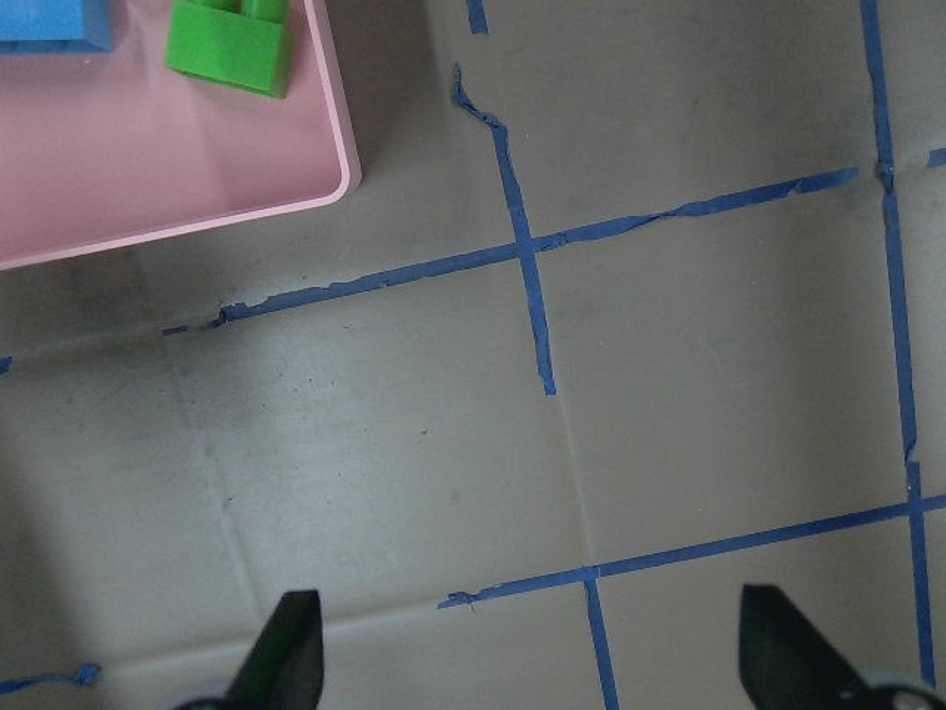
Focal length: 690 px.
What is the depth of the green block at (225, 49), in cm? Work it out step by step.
Real size ~ 6.9 cm
Endpoints: (166, 49), (290, 49)
Size in pixels = 290 - 166 = 124 px
Distance = focal length * real size / size in pixels = 690 * 6.9 / 124 = 38.4 cm
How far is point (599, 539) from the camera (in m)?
0.489
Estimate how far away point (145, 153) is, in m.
0.433
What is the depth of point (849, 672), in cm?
11.2
